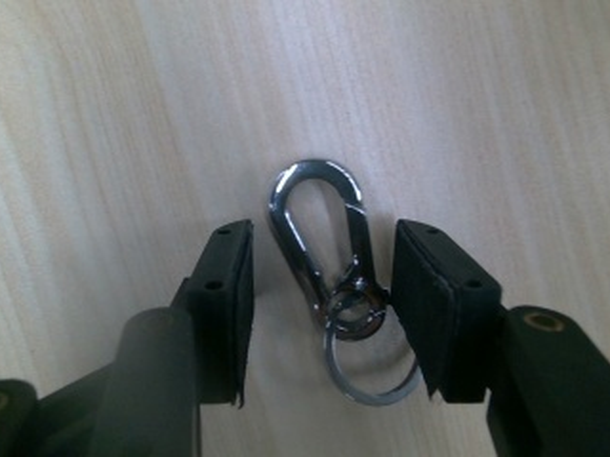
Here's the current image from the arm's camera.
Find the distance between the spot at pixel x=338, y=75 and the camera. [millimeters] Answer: Around 106 millimeters
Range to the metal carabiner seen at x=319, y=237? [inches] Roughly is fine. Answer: Around 4 inches
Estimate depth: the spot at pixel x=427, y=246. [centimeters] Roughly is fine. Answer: Around 8 centimeters
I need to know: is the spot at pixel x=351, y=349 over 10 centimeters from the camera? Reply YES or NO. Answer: YES
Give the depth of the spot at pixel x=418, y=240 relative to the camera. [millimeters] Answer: Around 84 millimeters
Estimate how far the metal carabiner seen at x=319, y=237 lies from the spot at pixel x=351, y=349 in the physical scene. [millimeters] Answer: Around 34 millimeters
